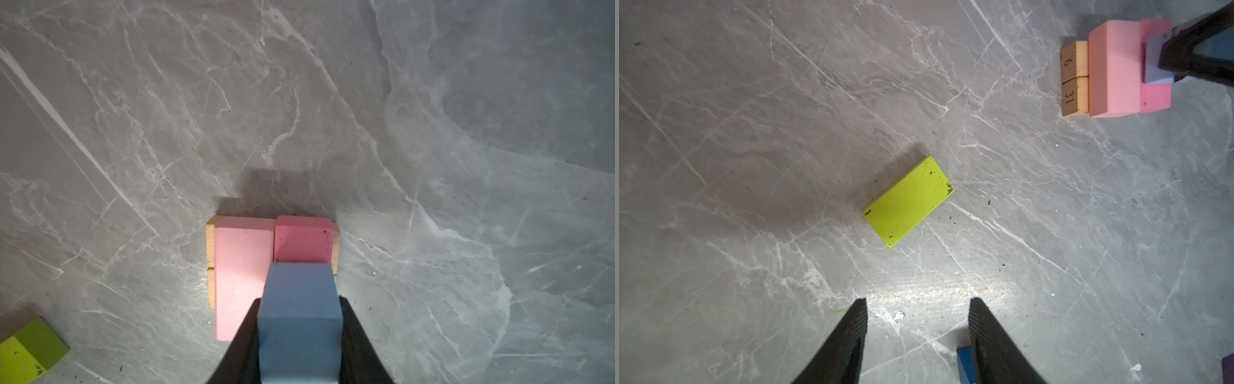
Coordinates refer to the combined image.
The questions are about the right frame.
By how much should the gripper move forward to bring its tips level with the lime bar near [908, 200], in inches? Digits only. 2.7
